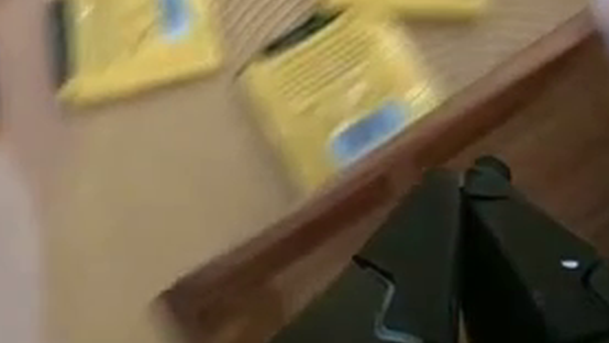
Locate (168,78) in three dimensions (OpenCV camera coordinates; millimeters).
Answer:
(-57, -40, 310)

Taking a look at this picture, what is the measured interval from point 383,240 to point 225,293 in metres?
0.182

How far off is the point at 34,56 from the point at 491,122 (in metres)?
0.212

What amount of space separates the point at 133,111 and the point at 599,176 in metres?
0.193

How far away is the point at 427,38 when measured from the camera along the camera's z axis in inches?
11.11

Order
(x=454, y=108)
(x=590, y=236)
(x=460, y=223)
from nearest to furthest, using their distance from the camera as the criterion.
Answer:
1. (x=460, y=223)
2. (x=454, y=108)
3. (x=590, y=236)

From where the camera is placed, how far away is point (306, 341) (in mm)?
62

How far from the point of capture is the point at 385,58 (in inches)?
11.12

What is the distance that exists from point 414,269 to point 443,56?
0.218 m

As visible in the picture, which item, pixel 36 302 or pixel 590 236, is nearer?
pixel 590 236

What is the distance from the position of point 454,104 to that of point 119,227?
15.4 cm

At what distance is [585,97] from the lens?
25.1 cm

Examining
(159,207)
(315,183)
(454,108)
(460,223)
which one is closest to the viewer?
(460,223)

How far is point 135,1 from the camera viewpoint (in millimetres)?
320

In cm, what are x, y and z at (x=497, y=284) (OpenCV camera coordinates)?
(2.1, 1.2, 7.9)

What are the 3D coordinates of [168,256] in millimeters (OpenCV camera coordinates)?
(-53, 33, 302)

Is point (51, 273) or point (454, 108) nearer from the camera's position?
point (454, 108)

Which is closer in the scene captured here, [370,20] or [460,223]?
[460,223]

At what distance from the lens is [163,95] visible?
31.5 centimetres

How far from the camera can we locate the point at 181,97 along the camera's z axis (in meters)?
0.312

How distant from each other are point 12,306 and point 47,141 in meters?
0.069

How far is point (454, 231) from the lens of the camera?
0.082m

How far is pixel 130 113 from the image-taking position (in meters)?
0.318
